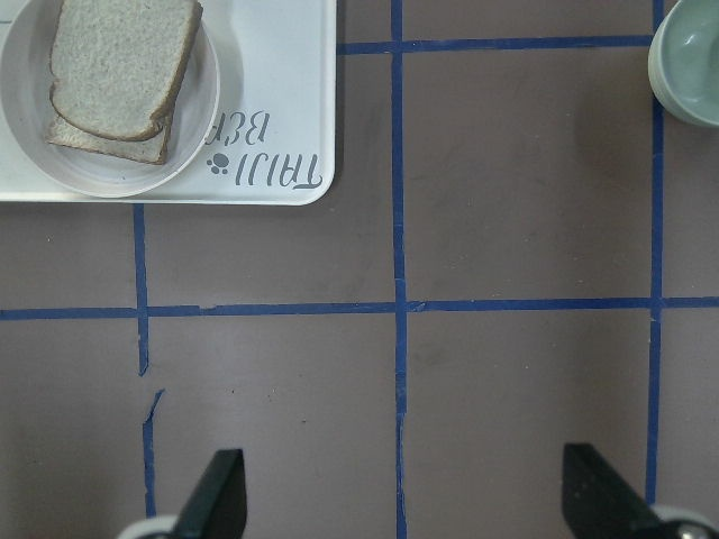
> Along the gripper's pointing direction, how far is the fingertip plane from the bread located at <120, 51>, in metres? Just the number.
0.301
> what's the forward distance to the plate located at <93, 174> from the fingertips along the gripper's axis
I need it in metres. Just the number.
0.344
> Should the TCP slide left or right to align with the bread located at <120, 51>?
left
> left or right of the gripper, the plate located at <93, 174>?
left
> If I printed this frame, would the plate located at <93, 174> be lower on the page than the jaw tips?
no
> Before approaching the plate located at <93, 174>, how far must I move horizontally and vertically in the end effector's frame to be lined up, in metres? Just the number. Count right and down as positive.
[-0.265, -0.110]
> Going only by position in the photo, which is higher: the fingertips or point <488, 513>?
the fingertips
